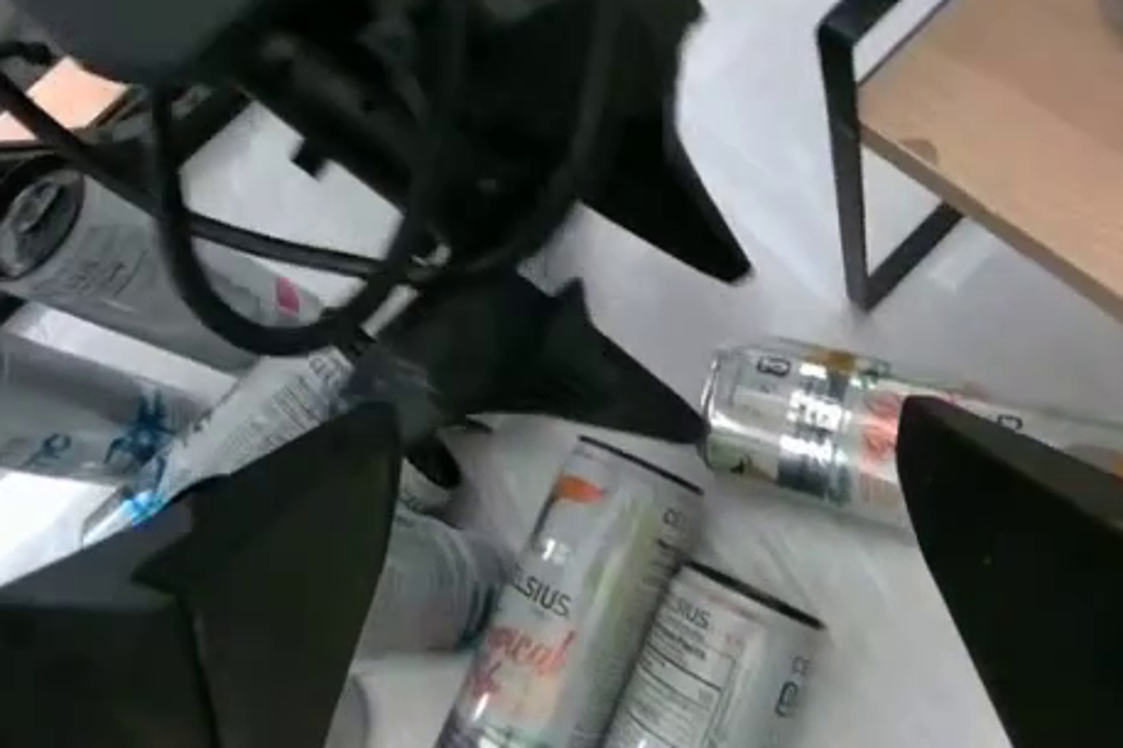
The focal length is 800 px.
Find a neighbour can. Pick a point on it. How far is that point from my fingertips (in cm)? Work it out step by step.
Where the fingertips would meet: pixel (656, 438), depth ≈ 10.9 cm
Neighbour can: pixel (445, 567), depth ≈ 28.5 cm
Forward = object depth - fingertip depth = 28.5 - 10.9 = 17.6 cm
Right of the fingertips ≈ -5.9 cm
Down from the fingertips ≈ 7.7 cm
Total distance = √(forward² + right² + down²) = √(17.6² + (-5.9)² + 7.7²) = 20.1 cm
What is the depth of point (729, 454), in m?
0.29
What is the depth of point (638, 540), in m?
0.28
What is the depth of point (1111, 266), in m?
0.18
